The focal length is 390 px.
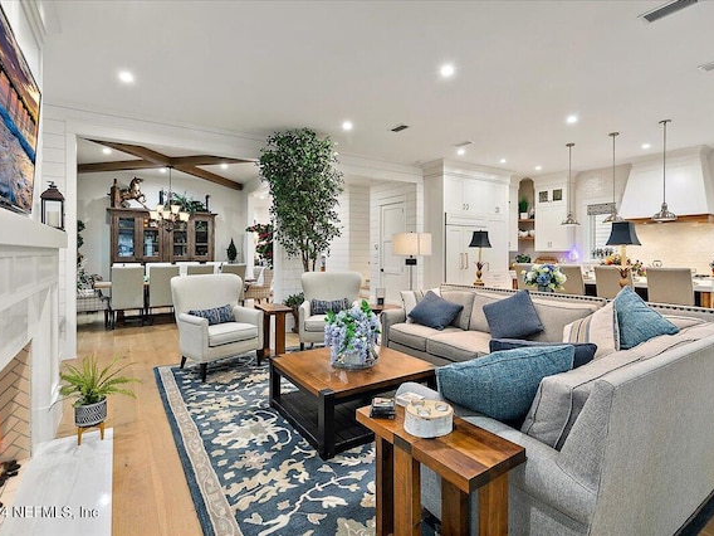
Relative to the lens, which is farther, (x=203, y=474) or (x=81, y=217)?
(x=81, y=217)

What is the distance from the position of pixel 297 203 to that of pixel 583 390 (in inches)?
171

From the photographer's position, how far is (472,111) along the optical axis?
4494mm

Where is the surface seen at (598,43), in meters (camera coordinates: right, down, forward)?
(1.89, -1.75, 3.01)

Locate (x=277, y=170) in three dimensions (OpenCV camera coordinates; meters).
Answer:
(-1.04, -1.28, 5.16)

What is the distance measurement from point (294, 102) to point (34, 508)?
3.90m

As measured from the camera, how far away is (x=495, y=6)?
2593mm

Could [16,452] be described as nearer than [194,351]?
Yes

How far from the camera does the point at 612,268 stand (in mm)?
4843

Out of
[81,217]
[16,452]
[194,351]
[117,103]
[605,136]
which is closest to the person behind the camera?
[16,452]

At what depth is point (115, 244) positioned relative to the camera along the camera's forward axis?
827 cm

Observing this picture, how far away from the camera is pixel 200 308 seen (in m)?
4.10

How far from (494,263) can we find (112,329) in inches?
263

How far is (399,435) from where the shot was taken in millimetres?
1322

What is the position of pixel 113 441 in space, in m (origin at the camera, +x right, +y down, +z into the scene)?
(-1.56, 1.11, 2.54)

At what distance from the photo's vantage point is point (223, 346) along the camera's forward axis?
371cm

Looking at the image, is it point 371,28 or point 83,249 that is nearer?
point 371,28

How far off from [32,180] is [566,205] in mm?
8181

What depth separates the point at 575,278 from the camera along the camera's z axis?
5223 mm

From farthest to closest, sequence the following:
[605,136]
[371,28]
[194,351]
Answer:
[605,136]
[194,351]
[371,28]

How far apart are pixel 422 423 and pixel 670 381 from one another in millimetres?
877

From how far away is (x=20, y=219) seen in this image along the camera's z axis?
1576mm

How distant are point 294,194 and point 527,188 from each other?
6.20 m
